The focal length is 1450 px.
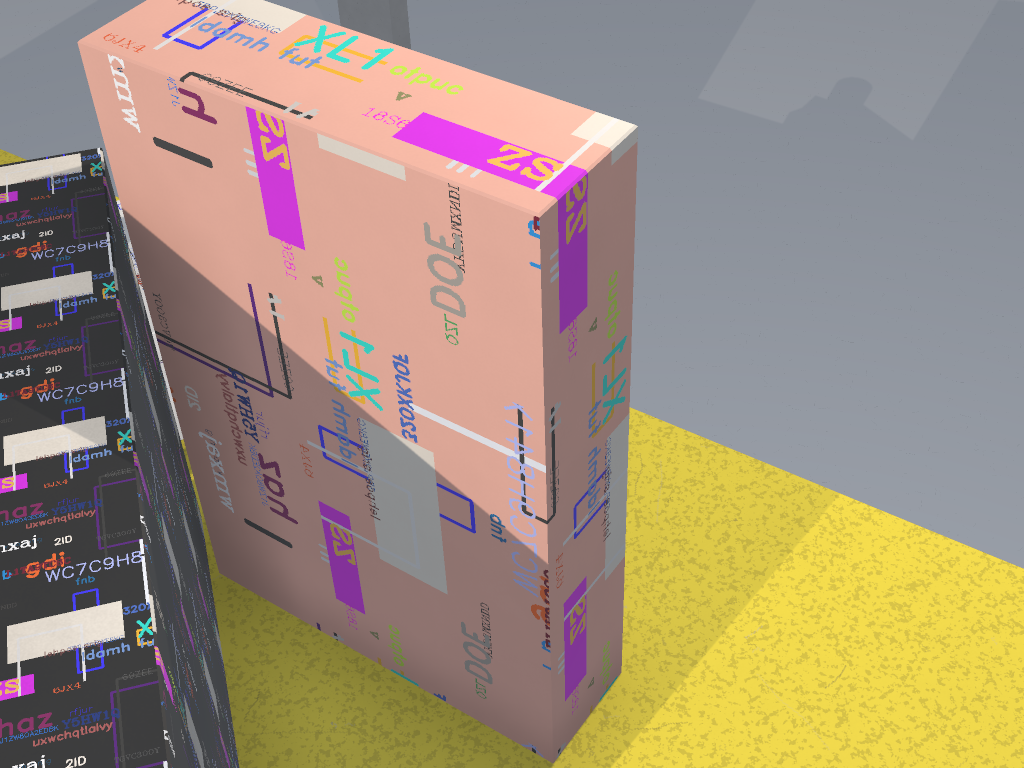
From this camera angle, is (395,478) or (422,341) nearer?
(422,341)

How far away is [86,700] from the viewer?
381 millimetres

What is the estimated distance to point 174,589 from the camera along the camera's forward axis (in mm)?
483

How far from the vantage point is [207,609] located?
0.62 m

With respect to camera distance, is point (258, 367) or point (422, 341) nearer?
point (422, 341)

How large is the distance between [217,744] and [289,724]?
4.25 inches

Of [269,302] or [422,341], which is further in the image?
[269,302]

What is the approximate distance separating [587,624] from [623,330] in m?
0.14

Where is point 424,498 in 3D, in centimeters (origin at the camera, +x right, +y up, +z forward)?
(-3.3, -4.3, 54.6)

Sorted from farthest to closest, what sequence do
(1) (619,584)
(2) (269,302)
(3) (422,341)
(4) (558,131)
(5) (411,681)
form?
(5) (411,681) → (1) (619,584) → (2) (269,302) → (3) (422,341) → (4) (558,131)

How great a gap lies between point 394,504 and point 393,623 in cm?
8.2

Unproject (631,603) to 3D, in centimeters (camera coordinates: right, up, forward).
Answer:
(5.5, -10.2, 67.5)

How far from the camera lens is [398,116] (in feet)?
1.50

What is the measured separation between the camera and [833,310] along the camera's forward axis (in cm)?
206.5

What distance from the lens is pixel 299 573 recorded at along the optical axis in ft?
2.12

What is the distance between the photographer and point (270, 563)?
65.6 centimetres

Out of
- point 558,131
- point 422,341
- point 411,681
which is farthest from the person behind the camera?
point 411,681

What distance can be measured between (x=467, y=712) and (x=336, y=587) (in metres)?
0.08

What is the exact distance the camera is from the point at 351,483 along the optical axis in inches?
22.49

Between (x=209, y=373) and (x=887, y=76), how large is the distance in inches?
84.27

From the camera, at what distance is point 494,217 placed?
429 mm

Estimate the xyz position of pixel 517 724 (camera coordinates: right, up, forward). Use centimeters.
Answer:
(0.2, -14.3, 61.1)

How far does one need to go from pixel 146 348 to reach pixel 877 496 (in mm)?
1367
